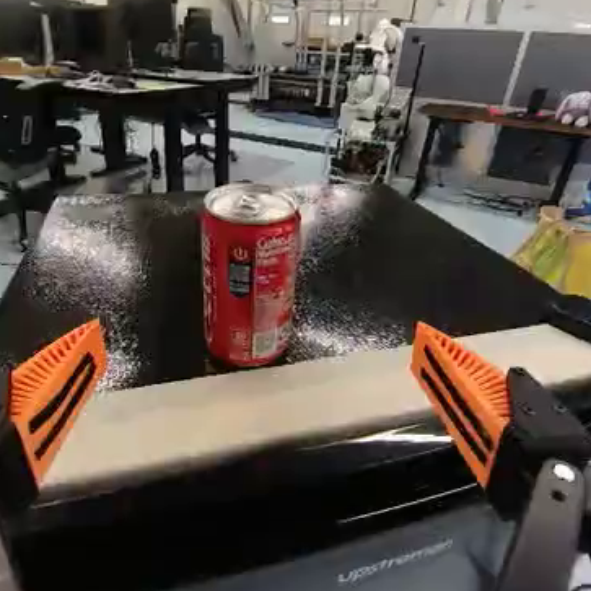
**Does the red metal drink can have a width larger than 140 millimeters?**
No.

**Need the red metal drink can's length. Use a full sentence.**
The maximum extent of the red metal drink can is roughly 116 millimeters.

